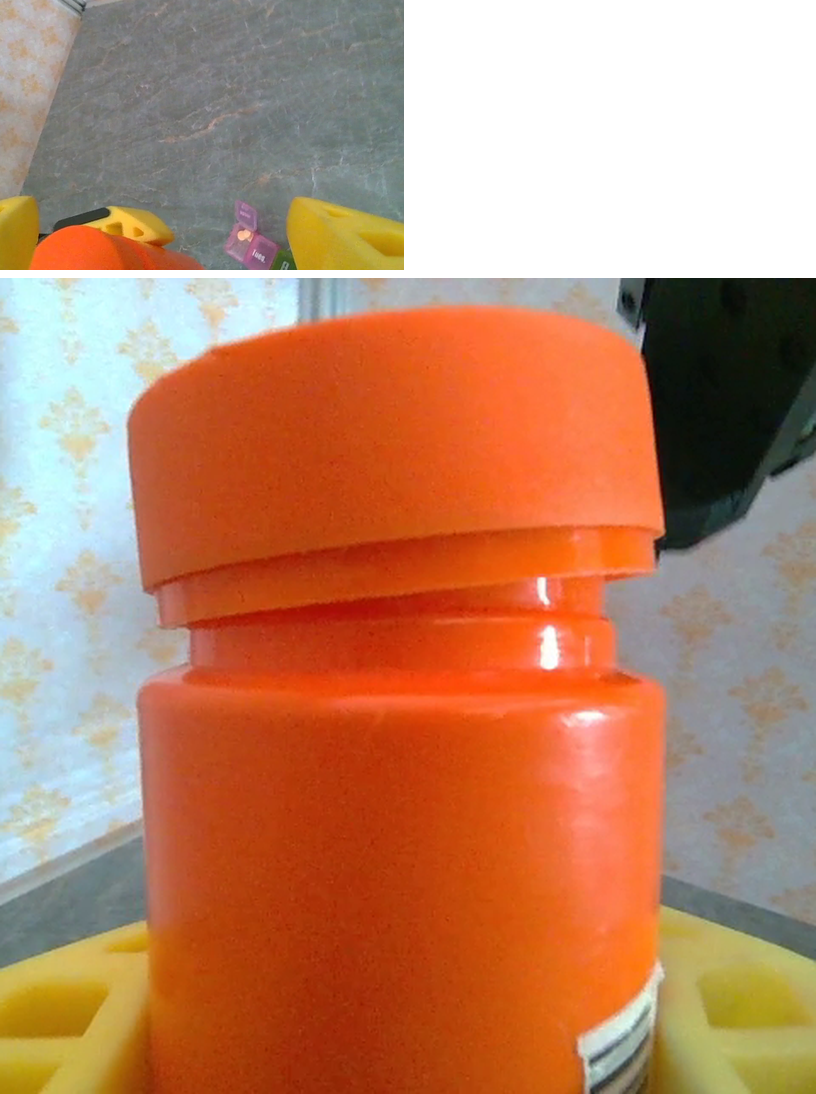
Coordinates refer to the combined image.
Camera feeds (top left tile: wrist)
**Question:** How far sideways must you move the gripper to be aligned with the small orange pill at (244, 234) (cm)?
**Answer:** 10.3 cm to the right, more or less.

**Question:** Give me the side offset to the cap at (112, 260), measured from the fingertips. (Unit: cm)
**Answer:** Close to 1.7 cm to the left.

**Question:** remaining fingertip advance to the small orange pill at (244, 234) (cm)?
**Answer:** The small orange pill at (244, 234) is 20.0 cm ahead.

